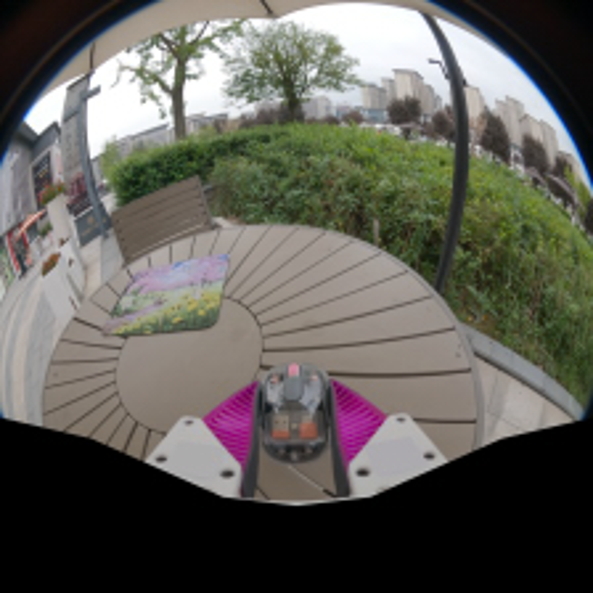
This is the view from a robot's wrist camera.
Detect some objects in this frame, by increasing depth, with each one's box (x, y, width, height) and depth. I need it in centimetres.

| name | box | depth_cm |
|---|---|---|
| floral mouse pad | [103, 254, 127, 82] | 40.1 |
| brown slatted chair | [111, 177, 106, 88] | 96.2 |

